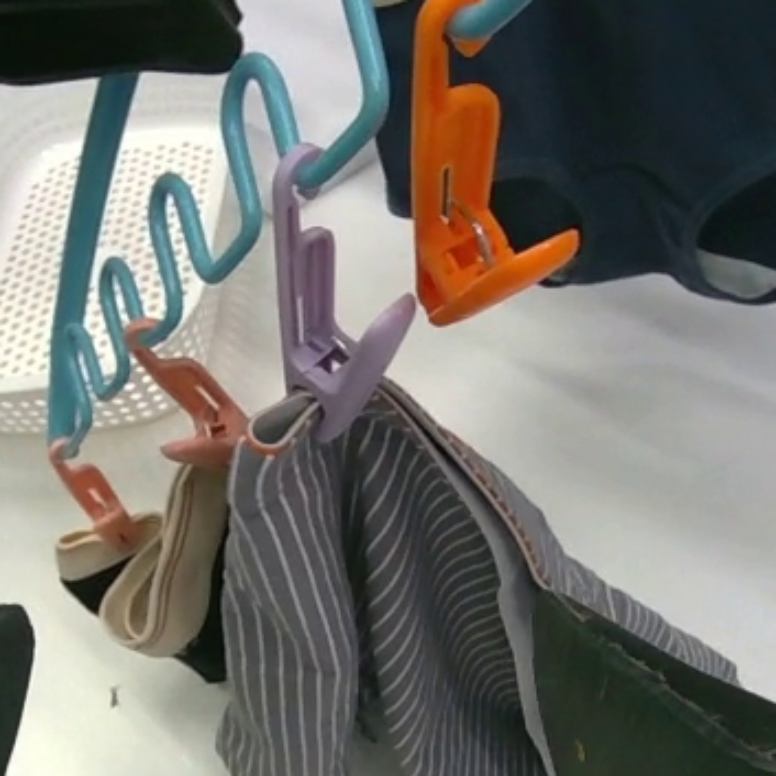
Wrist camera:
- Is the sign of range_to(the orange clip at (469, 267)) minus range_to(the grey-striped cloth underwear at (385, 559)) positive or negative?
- Negative.
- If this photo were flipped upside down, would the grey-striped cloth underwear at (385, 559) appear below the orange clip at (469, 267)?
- No.
